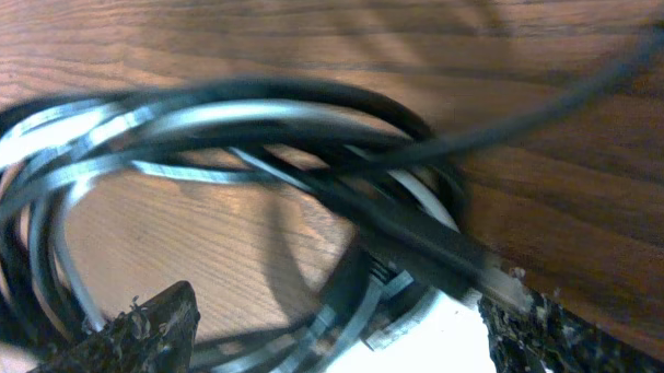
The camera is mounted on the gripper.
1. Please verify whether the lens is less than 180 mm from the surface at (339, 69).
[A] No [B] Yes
B
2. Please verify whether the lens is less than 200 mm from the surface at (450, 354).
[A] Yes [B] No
A
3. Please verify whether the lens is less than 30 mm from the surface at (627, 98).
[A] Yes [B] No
B
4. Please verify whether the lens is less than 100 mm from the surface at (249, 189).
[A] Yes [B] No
B
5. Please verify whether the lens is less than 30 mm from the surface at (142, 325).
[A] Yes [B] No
B
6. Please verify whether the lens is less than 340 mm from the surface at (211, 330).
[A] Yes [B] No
A
